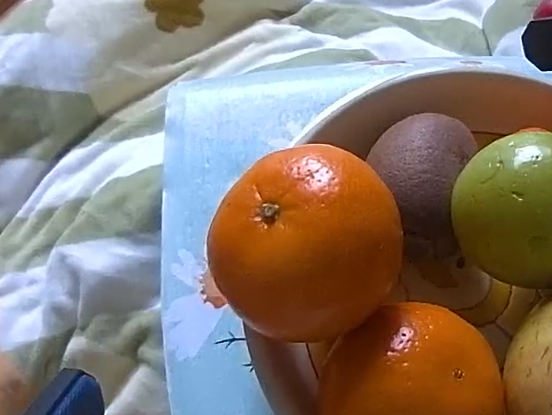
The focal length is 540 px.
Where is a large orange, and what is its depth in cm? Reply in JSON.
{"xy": [304, 248], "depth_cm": 14.0}
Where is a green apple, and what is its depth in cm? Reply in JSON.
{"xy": [534, 196], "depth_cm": 15.8}
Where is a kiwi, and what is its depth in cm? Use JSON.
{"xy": [421, 153], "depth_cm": 19.9}
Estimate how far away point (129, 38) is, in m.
0.512
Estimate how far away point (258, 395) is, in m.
0.196
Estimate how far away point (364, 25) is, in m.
0.544
